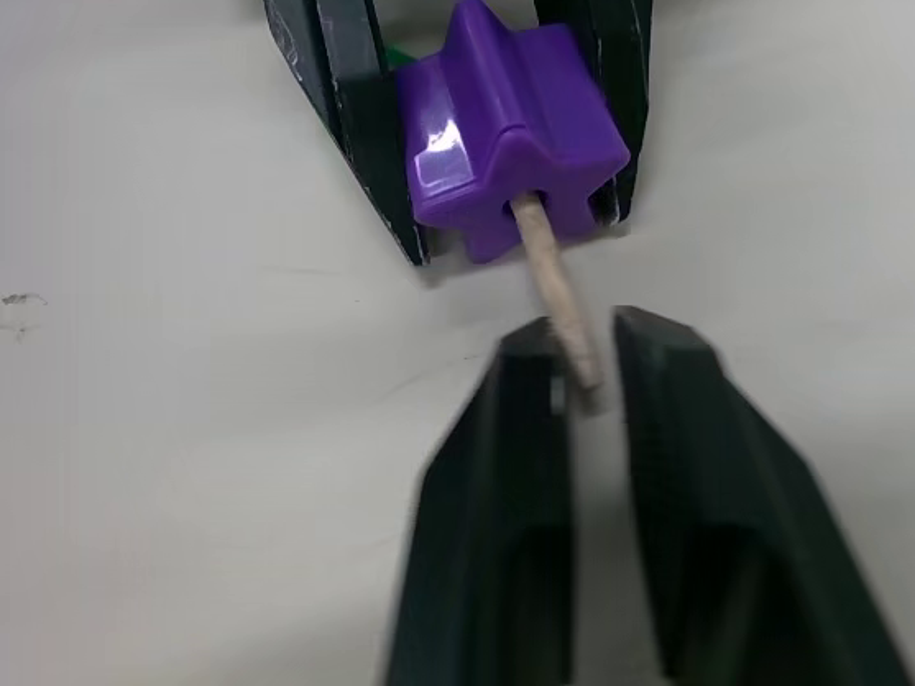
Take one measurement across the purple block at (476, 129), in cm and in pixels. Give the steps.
Real size ≈ 3.2 cm
Opposite edges: (407, 148), (602, 96)
Size in the image = √((602 - 407)² + (148 - 96)²) = 202 px
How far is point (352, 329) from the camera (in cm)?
10.7
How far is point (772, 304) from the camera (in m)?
0.105
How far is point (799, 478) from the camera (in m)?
0.067
